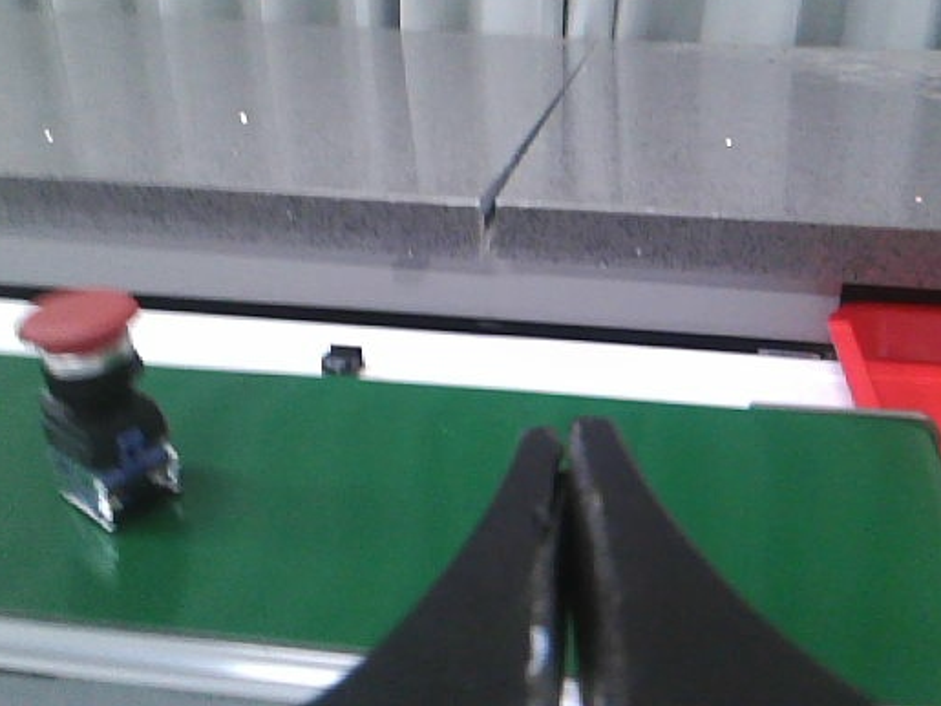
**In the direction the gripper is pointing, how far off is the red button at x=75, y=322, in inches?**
Looking down the gripper's axis, the fingertips are behind the red button at x=75, y=322 by 7in.

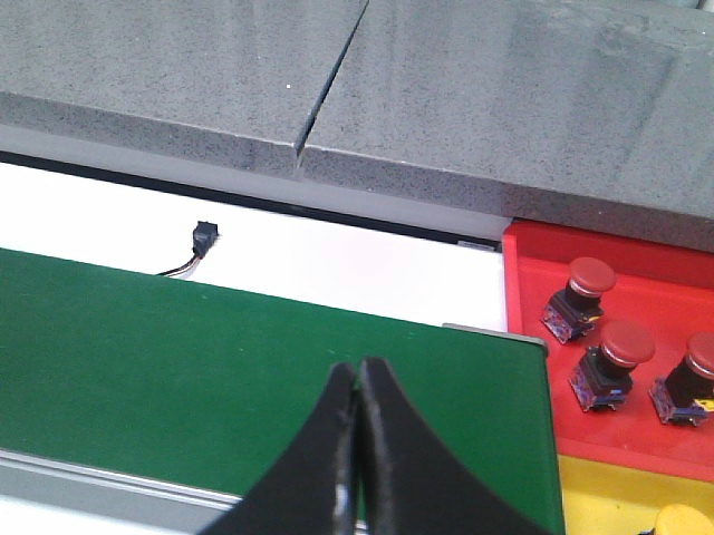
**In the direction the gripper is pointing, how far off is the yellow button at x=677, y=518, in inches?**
Looking down the gripper's axis, the fingertips are behind the yellow button at x=677, y=518 by 6in.

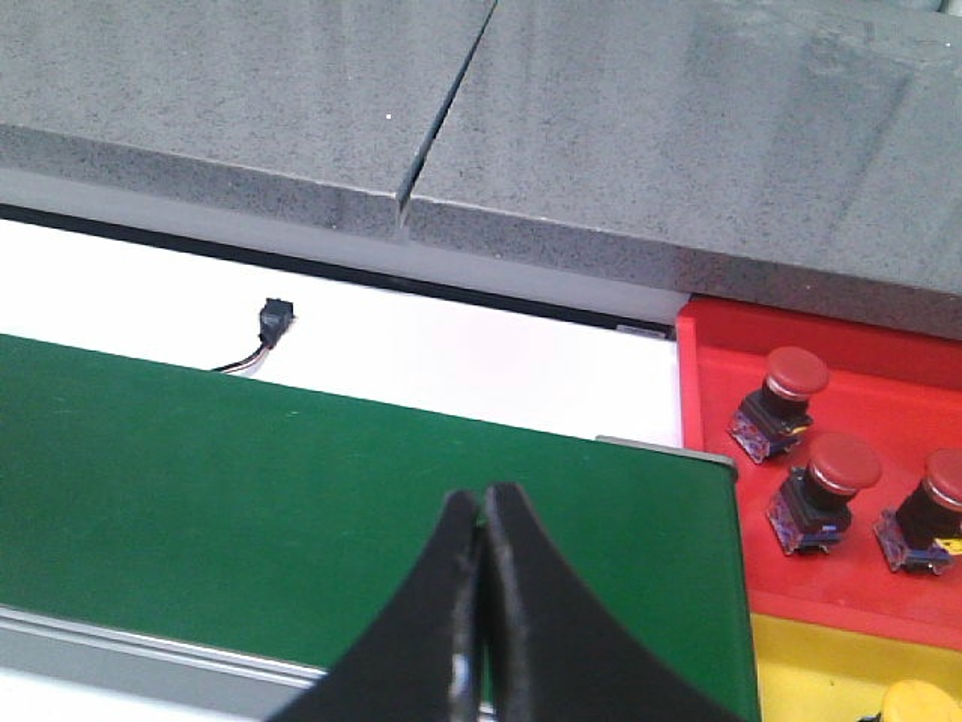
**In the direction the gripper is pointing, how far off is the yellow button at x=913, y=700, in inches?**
Looking down the gripper's axis, the fingertips are behind the yellow button at x=913, y=700 by 6in.

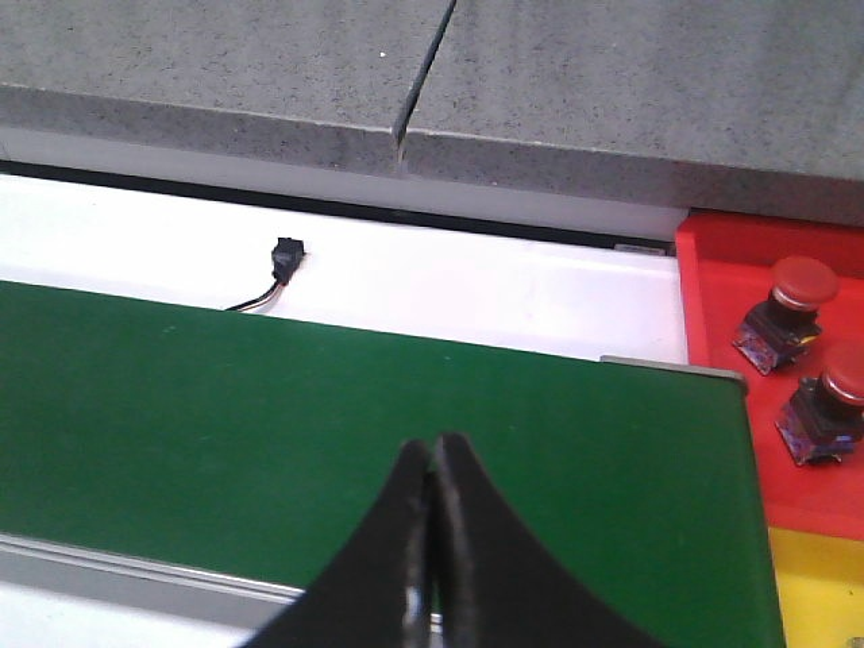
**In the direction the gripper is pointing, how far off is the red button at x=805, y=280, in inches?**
Looking down the gripper's axis, the fingertips are behind the red button at x=805, y=280 by 11in.

